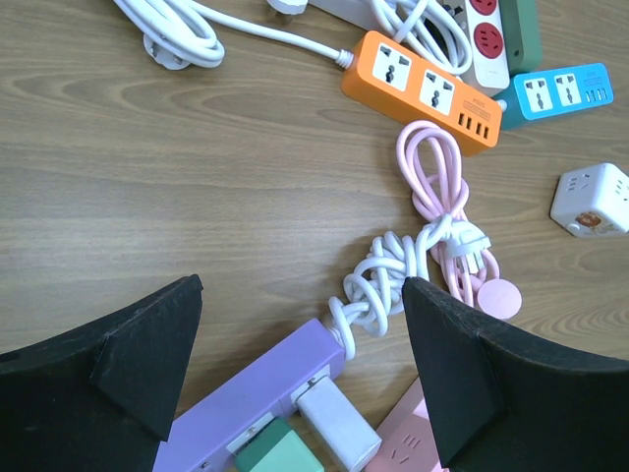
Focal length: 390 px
<question>Locate the pink power strip in 3D relative to the camera. Output x, y, z in inches, where the axes are x right, y down, z forward.</question>
<answer>2.8, 6.4, 11.8</answer>
<question>Locate the white plug adapter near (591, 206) relative to the gripper fingertips. Express the answer as x, y, z in inches on the camera axes x right, y down, z forward.</question>
<answer>11.2, -2.1, 9.3</answer>
